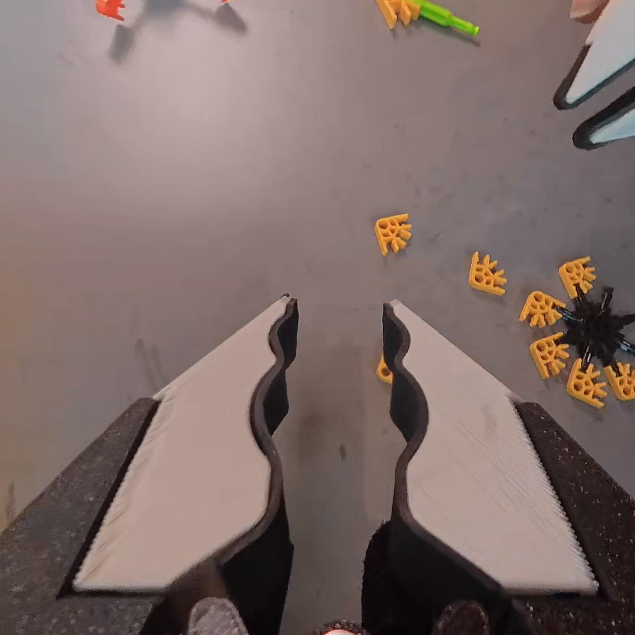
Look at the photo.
The camera sees point (35, 203) at a depth of 185 millimeters.
Checking point (537, 367) against point (31, 470), the one with less depth is point (31, 470).
From the lens, point (320, 118) is about 211 millimeters away.
